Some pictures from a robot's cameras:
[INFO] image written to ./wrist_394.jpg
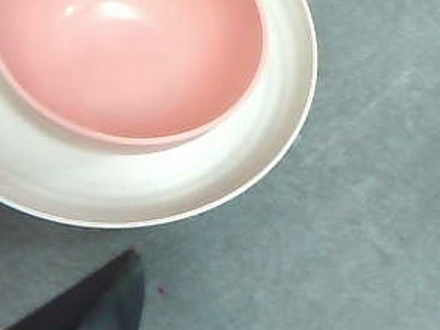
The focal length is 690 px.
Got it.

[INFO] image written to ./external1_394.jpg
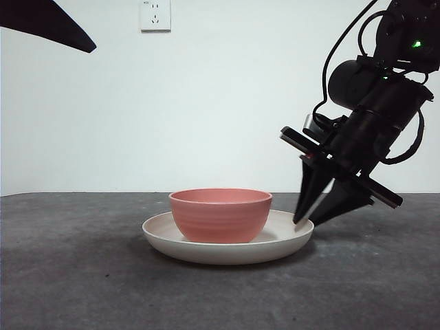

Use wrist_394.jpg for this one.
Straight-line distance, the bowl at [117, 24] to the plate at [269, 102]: 9cm.
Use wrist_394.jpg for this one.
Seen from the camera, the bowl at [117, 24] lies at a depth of 37cm.
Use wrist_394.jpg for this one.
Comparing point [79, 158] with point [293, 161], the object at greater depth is point [293, 161].
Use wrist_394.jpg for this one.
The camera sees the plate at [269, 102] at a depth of 35cm.
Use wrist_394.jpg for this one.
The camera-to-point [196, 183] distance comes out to 32cm.
